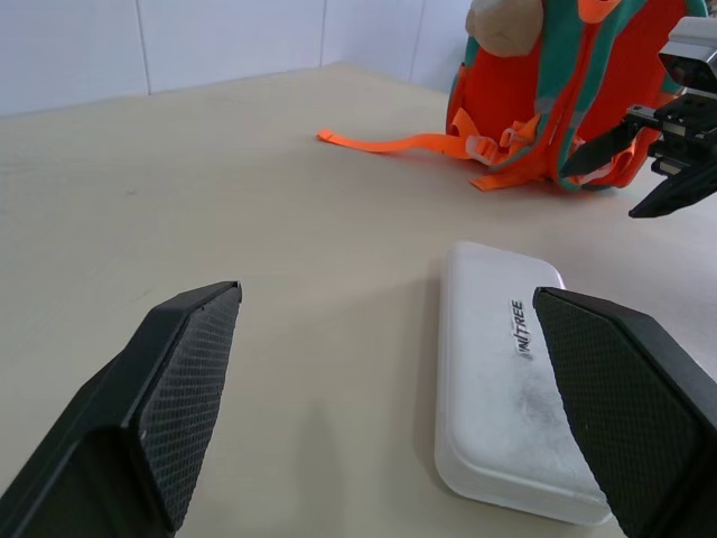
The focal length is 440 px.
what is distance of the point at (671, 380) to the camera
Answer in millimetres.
62
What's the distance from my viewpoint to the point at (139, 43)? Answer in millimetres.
534
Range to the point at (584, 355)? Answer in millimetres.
81
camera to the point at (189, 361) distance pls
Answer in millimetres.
72
